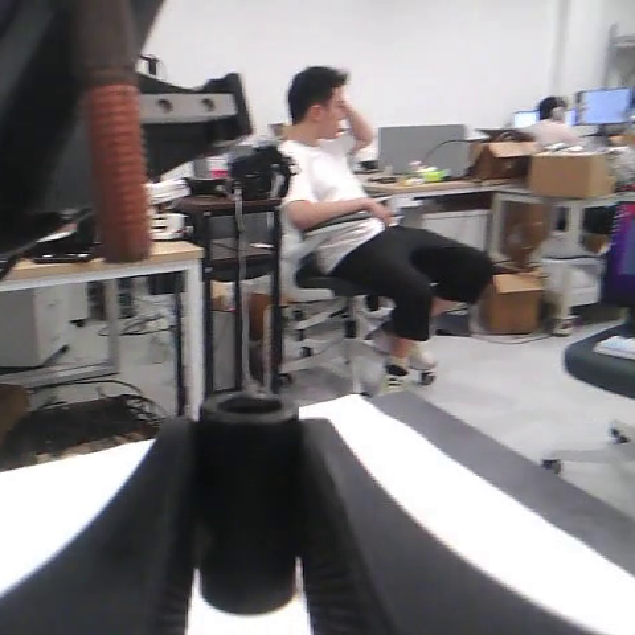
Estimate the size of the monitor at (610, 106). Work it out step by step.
Actual size ≈ 43.4 cm
Opposite edges: (577, 106), (630, 106)
Size in the image = 630 − 577 = 53 px
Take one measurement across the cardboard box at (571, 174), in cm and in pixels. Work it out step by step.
Actual size ≈ 19.8 cm
Opposite edges: (571, 154), (571, 197)
Size in the image = 197 − 154 = 43 px
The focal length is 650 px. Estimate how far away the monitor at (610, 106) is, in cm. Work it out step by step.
Distance = focal length × actual size ÷ size in the image = 650 × 43.4 ÷ 53 = 532.3 cm
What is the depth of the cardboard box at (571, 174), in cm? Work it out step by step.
Distance = focal length × actual size ÷ size in the image = 650 × 19.8 ÷ 43 = 299.3 cm
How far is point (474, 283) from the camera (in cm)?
230.3
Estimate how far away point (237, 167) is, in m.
2.00
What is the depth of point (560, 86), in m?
5.35
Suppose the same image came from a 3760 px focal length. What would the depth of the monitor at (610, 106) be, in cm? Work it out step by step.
Distance = focal length × actual size ÷ size in the image = 3760 × 43.4 ÷ 53 = 3078.9 cm
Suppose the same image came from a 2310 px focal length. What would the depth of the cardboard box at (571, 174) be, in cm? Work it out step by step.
Distance = focal length × actual size ÷ size in the image = 2310 × 19.8 ÷ 43 = 1063.7 cm
